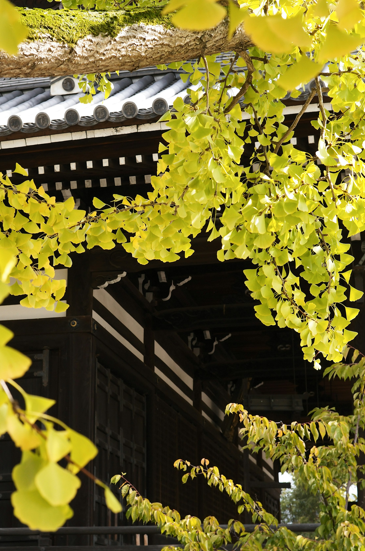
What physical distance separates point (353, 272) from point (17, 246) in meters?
3.60

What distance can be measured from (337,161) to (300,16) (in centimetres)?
85

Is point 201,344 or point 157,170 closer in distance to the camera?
point 157,170

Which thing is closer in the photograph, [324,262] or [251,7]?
[251,7]

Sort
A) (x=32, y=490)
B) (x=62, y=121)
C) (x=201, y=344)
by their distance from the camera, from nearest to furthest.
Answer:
(x=32, y=490)
(x=62, y=121)
(x=201, y=344)

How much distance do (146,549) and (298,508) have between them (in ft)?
123

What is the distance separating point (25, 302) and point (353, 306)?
349 centimetres

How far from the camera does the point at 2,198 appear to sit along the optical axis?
3673mm

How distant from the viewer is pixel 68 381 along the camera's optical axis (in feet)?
22.1

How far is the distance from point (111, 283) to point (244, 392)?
17.1 feet

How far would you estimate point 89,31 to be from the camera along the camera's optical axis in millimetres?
2889

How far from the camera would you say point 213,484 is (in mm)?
5180

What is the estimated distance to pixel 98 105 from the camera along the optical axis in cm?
568

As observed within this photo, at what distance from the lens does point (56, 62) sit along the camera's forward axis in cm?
287

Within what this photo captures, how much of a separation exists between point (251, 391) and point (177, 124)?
11690 mm

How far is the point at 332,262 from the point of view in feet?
11.1

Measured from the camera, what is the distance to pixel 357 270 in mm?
6533

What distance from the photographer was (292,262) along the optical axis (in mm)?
6584

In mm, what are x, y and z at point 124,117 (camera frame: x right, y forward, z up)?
(-407, 5642, 1104)

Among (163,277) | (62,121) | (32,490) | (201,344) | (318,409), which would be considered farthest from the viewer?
(201,344)

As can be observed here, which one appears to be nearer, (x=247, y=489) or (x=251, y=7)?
(x=251, y=7)

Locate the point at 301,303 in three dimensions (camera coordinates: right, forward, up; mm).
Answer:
(512, 3552, -121)

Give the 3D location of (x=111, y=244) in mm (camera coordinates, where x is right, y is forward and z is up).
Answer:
(-335, 3800, 147)
